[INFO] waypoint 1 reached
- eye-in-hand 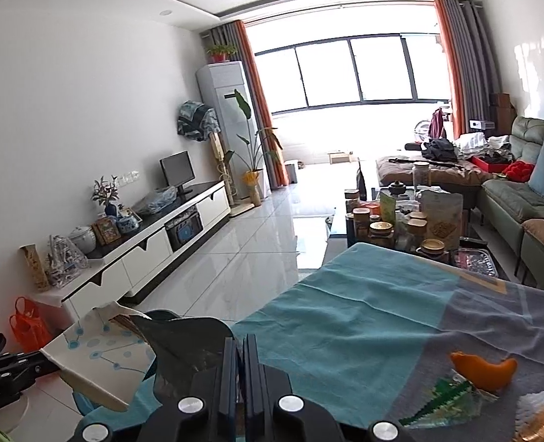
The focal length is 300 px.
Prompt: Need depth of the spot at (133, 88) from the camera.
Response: 2.35 metres

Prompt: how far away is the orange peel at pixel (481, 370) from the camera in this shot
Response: 0.18 metres

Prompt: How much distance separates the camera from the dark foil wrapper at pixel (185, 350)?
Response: 0.13 metres

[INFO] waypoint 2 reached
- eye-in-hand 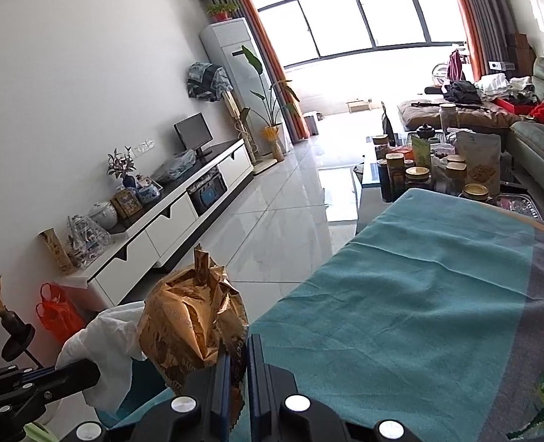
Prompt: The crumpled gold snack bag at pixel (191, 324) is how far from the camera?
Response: 0.13 metres

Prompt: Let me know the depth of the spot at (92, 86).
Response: 1.78 metres

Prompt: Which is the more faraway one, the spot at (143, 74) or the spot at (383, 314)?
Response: the spot at (143, 74)

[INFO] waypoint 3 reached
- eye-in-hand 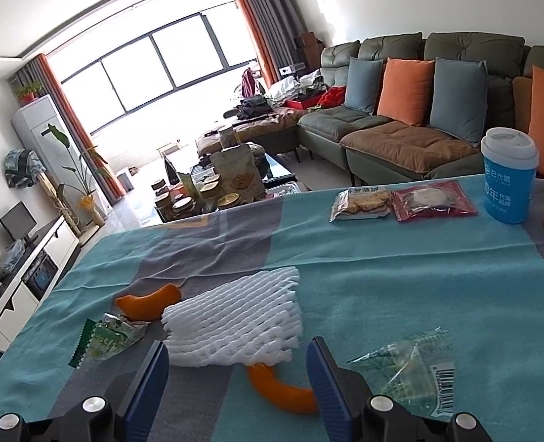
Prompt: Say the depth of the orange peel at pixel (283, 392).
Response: 0.15 metres

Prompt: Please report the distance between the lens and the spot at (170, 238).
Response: 0.39 metres

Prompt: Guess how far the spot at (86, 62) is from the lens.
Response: 3.74 metres

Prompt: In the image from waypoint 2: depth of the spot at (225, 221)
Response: 2.33 metres

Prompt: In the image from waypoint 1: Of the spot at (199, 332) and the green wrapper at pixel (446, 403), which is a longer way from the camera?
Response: the green wrapper at pixel (446, 403)

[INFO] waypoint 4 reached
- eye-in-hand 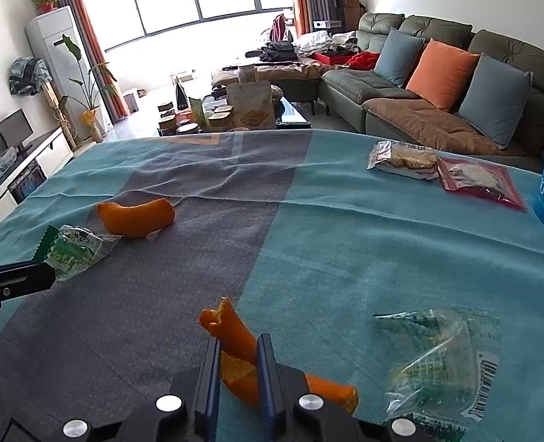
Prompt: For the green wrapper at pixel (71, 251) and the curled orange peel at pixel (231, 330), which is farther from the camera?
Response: the green wrapper

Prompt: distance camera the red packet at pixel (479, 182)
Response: 0.22 metres

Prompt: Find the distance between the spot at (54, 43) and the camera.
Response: 2.18 metres

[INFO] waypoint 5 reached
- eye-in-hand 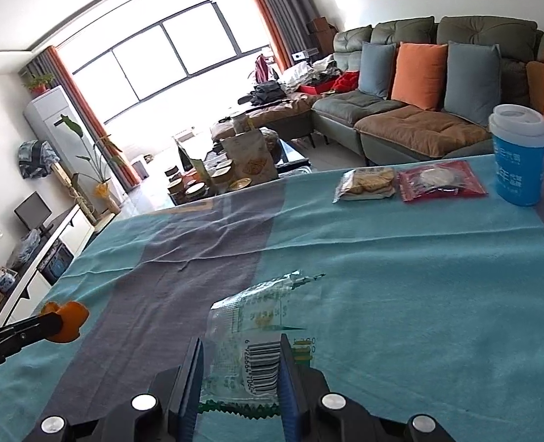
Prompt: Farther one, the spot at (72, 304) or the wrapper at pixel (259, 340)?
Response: the spot at (72, 304)

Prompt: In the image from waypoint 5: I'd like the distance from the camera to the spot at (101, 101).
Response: 4.22 metres

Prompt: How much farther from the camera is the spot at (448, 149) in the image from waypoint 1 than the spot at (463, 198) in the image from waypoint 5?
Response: 2.27 metres

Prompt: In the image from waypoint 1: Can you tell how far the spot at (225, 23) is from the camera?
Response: 3.33 metres

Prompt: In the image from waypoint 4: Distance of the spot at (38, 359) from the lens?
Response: 0.13 metres

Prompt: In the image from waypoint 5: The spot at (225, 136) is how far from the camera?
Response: 2.23 metres

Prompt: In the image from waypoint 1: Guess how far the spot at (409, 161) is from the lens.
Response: 2.50 metres

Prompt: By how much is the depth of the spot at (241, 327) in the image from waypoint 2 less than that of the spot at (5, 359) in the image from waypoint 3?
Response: 0.14 metres

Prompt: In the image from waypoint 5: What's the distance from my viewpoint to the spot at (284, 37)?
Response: 3.19 metres

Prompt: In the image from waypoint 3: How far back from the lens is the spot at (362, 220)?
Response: 0.29 metres

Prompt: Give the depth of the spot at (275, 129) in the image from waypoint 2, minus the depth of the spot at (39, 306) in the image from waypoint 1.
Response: 1.97 metres

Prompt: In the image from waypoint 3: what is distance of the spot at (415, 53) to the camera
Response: 1.58 metres

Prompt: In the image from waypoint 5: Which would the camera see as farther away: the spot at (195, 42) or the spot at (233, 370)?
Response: the spot at (195, 42)

